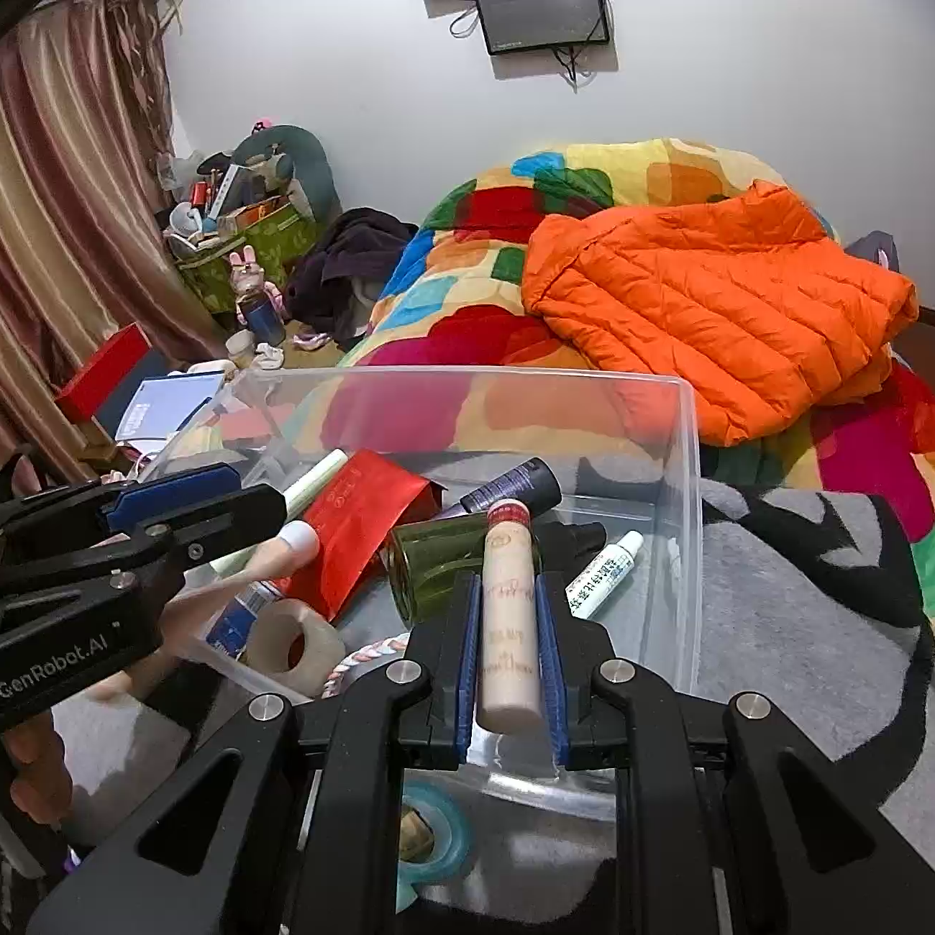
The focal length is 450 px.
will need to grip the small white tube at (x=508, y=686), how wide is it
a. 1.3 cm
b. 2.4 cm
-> a
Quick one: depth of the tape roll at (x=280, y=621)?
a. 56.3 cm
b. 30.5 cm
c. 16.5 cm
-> c
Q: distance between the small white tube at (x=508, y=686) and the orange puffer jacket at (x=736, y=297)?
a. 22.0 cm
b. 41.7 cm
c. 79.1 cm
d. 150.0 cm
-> b
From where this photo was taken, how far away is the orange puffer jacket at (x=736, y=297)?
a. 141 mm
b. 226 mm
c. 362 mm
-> c
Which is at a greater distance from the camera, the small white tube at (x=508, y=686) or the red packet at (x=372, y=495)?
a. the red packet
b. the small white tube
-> a
